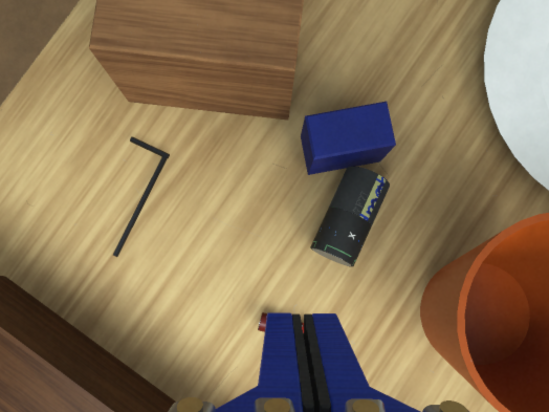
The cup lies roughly 19 centimetres from the fingertips.
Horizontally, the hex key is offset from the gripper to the left.
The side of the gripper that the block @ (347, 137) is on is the right.
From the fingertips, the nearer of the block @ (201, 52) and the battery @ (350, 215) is the battery.
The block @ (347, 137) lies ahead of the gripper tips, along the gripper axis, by 13 centimetres.
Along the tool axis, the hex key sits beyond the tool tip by 15 centimetres.
